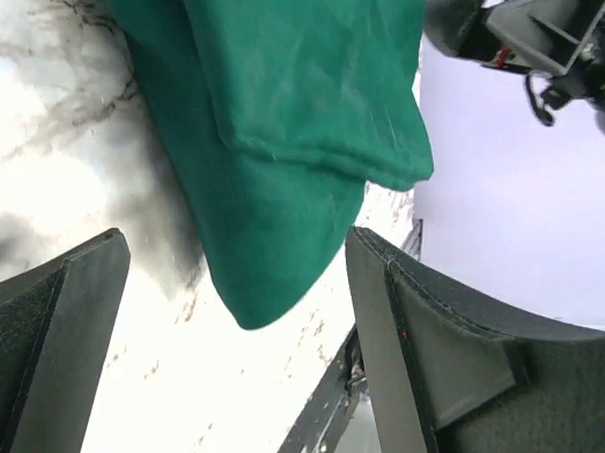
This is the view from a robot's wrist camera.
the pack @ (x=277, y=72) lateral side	right
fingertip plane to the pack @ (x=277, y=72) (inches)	2
